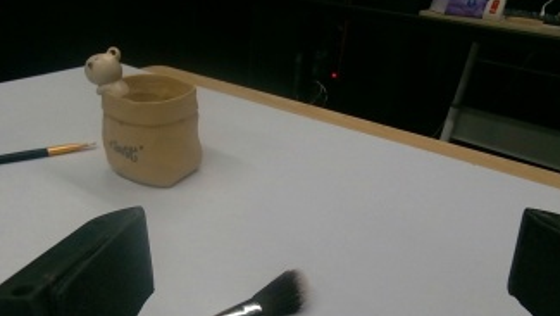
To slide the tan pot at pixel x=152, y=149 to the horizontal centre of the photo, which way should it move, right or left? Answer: right
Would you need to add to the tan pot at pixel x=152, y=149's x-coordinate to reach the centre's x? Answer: yes
